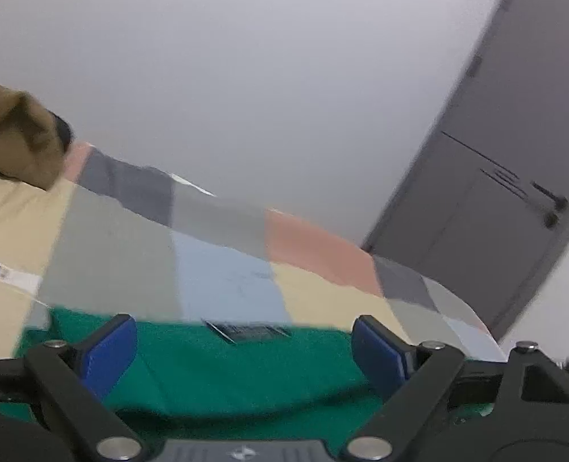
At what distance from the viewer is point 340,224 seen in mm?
2100

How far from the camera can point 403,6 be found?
5.225 feet

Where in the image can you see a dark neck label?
(246, 331)

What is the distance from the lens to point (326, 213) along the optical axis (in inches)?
80.13

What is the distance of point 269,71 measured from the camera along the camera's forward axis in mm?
1574

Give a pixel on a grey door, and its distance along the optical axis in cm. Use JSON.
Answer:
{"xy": [548, 162], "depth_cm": 138.9}

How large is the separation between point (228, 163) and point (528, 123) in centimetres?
127.3

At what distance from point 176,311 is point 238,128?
127.0cm

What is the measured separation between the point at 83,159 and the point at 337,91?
4.183 feet

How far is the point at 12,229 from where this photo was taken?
443 millimetres

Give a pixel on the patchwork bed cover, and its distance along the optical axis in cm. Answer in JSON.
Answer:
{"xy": [224, 265], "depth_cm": 65.0}

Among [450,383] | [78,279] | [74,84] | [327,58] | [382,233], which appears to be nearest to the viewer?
[450,383]

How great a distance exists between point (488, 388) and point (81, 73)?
1.588 meters

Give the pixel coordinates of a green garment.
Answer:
(235, 373)

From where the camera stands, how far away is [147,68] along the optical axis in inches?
55.59

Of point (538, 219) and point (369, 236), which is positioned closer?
point (538, 219)

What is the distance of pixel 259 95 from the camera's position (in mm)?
1611

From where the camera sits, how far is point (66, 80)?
52.33 inches

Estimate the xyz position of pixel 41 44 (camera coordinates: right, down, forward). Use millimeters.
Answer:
(-847, -670, 1222)

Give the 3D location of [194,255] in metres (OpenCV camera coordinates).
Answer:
(-0.135, 0.037, 0.628)

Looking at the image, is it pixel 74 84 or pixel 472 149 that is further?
pixel 472 149
